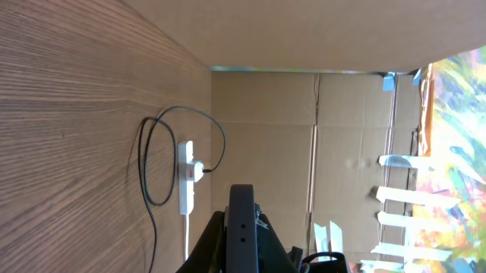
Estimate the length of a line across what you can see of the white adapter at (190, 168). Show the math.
Real size ≈ 20.5 cm
Opposite edges: (189, 140), (192, 209)
Size in the image = √((192 − 189)² + (209 − 140)²) = 69 px
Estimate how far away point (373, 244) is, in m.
1.064
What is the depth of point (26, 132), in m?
0.237
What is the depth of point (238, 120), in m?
1.048
